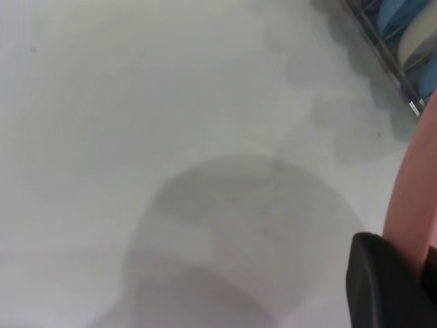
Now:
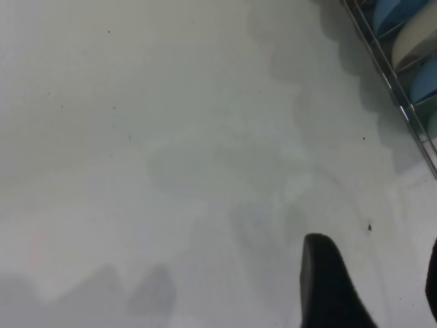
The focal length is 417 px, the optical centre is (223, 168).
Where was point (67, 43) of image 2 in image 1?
[106, 63]
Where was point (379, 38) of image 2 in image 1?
[385, 40]
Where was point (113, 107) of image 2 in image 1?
[150, 117]
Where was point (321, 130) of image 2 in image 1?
[337, 128]
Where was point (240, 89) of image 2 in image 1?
[260, 95]
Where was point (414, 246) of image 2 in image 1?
out of view
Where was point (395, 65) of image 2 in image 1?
[401, 64]
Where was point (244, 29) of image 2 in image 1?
[259, 41]
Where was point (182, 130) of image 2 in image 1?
[211, 134]
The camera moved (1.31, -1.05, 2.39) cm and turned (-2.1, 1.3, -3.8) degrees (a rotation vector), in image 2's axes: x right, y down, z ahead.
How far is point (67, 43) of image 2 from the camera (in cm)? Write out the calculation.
Match in image 1: (106, 63)
Lens distortion: small
Corrected for the turn = (106, 63) rotated by (2.1, -1.3, 3.8) degrees = (102, 38)
Parallax in x = 102 - 67 = 35 px
Pixels from centre = 102 - 223 = -121 px
Depth = (focal length * move right - pixels from centre * move ahead) / parallax = (417 * 1.31 - (-121) * 2.39) / 35 = (546.27 - (-289.19)) / 35 = 835.46 / 35 = 23.9 cm
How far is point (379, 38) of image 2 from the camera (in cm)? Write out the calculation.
Match in image 1: (385, 40)
Lens distortion: small
Corrected for the turn = (385, 40) rotated by (2.1, -1.3, 3.8) degrees = (385, 35)
Parallax in x = 385 - 379 = 6 px, too small to triangulate
Depth by eye ≈ 37.9 cm
